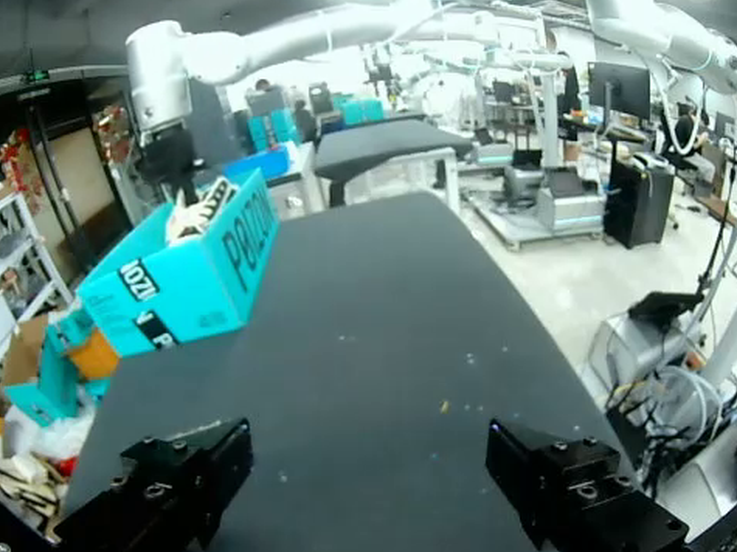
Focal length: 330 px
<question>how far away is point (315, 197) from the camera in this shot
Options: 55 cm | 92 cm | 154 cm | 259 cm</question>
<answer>154 cm</answer>
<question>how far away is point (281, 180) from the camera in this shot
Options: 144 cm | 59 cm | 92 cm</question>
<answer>144 cm</answer>
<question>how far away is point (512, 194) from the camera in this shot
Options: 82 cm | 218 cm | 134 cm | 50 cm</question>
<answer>218 cm</answer>
